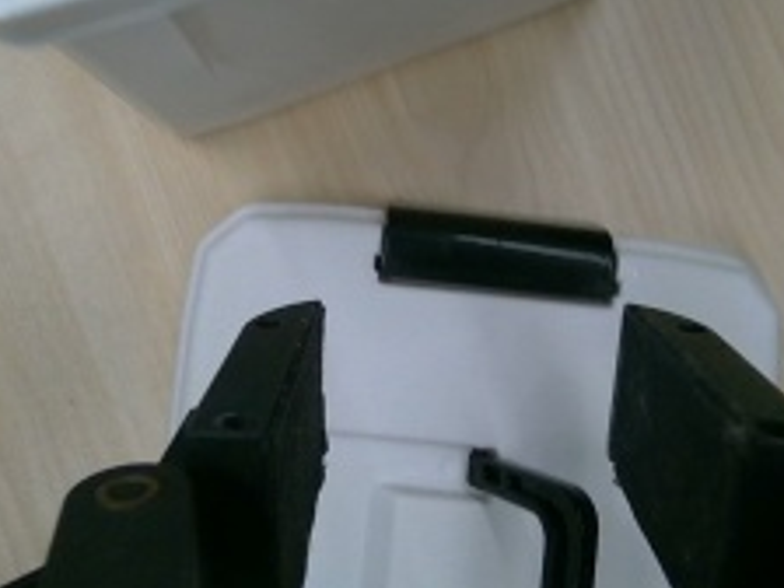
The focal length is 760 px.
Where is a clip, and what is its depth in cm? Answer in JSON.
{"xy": [498, 253], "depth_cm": 21.7}
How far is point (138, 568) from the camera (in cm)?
5.8
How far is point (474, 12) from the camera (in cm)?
21.4
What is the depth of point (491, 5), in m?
0.21
